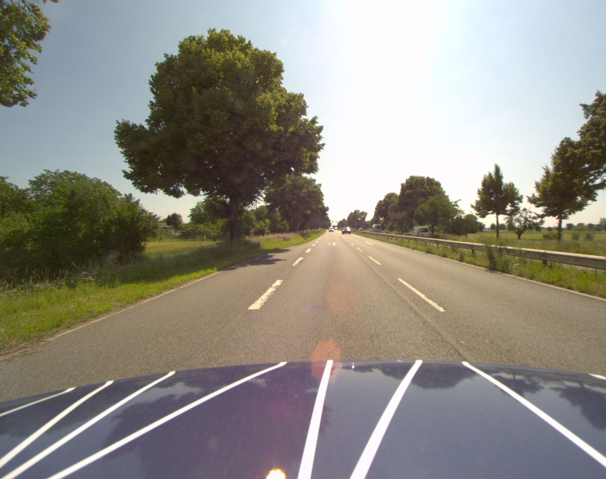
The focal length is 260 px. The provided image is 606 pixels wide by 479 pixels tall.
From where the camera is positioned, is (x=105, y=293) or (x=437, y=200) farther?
(x=437, y=200)

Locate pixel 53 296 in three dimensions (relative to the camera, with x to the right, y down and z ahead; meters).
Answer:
(-5.84, 1.33, 6.98)

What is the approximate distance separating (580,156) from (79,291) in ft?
79.7

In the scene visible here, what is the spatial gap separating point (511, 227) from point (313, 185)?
3977 cm

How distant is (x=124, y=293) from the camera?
315 inches

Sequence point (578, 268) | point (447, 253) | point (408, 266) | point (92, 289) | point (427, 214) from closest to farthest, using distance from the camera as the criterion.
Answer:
point (578, 268) < point (92, 289) < point (408, 266) < point (447, 253) < point (427, 214)

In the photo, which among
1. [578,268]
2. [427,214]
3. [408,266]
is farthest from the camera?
[427,214]

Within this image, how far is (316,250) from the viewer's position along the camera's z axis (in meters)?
19.1

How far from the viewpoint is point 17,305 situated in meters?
6.83

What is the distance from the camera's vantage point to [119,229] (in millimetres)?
19044

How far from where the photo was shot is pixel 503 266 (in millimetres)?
7868

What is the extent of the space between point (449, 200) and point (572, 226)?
25.2 metres

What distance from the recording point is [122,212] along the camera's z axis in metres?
19.4

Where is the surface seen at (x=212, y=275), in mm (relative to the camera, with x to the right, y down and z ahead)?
(-3159, 1289, 9955)

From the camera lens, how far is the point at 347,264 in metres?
11.5

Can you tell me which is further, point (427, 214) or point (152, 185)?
point (427, 214)

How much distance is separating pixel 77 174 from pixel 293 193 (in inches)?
1642

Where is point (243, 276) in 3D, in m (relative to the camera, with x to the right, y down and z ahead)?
(-2.05, 1.31, 9.81)

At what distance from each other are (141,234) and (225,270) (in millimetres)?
13105

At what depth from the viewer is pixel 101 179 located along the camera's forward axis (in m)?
52.0

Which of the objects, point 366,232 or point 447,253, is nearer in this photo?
point 447,253

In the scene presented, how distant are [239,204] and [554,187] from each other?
90.0 feet

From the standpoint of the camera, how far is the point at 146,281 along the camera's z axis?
31.1 feet
